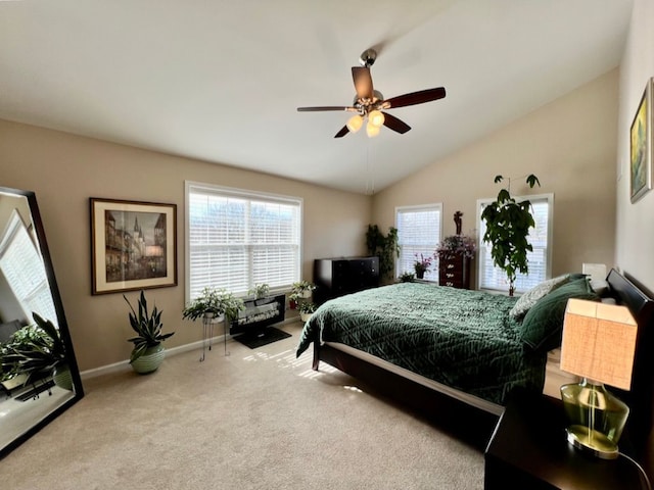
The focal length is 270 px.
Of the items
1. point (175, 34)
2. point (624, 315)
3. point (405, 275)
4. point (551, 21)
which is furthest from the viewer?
point (405, 275)

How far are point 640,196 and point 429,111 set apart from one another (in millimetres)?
2118

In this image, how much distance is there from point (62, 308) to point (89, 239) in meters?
0.67

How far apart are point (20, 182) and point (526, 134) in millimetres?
5692

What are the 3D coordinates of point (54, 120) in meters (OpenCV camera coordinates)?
(-2.35, -1.07, 2.34)

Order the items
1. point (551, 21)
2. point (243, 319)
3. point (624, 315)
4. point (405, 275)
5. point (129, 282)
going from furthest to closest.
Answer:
1. point (405, 275)
2. point (243, 319)
3. point (129, 282)
4. point (551, 21)
5. point (624, 315)

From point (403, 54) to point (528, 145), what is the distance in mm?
2597

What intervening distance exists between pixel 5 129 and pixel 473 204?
5.41 meters

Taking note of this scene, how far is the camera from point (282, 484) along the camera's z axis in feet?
5.01

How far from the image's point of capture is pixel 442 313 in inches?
91.7

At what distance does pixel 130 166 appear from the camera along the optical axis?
2844mm

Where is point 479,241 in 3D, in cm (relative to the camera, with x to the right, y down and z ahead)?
(240, -6, 425)

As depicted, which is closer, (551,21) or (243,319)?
(551,21)

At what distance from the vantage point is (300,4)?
1780 millimetres

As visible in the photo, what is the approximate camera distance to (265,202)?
4.08 meters

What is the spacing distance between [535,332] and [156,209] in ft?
11.6

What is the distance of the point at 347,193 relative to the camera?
526 cm

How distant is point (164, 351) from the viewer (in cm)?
287

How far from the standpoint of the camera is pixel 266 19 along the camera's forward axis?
184cm

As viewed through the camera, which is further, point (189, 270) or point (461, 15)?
point (189, 270)

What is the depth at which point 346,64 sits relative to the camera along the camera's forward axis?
7.66 ft

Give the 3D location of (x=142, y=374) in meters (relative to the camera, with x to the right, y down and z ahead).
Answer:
(-1.85, 1.30, 2.72)

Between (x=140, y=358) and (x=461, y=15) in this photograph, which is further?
(x=140, y=358)
